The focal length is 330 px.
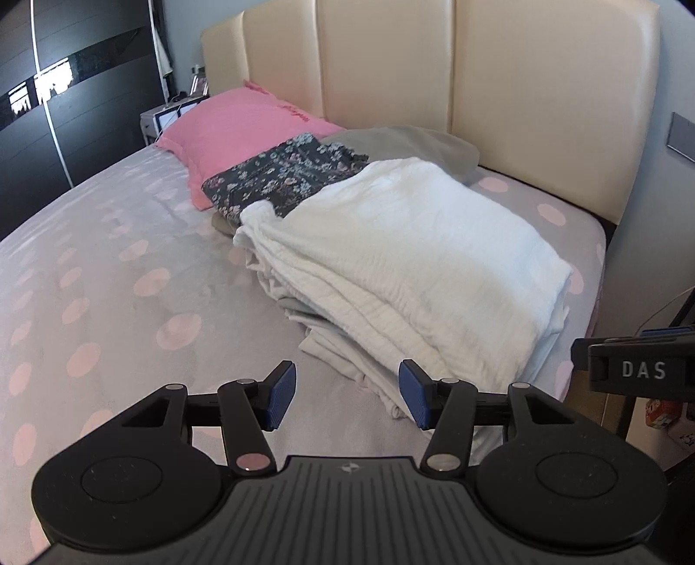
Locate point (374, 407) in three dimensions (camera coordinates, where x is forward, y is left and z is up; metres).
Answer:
(0.316, -0.025, -0.118)

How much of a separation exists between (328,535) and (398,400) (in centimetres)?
24.6

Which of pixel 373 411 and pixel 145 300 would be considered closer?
pixel 373 411

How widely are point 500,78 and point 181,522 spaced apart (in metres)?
0.82

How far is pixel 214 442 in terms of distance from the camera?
28.4 cm

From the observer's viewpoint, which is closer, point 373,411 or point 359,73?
point 373,411

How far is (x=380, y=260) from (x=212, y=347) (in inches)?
9.65

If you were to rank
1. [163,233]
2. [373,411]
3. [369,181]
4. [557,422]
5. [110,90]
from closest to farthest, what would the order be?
[557,422], [373,411], [369,181], [163,233], [110,90]

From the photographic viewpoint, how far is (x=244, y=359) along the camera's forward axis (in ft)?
1.20

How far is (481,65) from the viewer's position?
568 millimetres

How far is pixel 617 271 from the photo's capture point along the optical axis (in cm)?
64.2

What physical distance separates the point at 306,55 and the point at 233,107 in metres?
0.31

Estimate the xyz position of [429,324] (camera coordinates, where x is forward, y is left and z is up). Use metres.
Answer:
(0.237, -0.060, -0.025)

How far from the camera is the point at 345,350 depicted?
31.8 centimetres

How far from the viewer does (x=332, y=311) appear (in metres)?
0.27

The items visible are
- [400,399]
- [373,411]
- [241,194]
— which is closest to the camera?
[400,399]

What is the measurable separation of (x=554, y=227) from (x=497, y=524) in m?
0.64

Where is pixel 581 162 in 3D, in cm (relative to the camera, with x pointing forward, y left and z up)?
(53.4, -50.8, 28.0)

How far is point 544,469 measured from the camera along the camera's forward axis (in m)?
0.05

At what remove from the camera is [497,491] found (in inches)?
1.91

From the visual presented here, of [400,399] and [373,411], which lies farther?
[373,411]

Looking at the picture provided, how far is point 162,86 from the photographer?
1.78 m

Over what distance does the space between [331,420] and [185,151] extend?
974mm
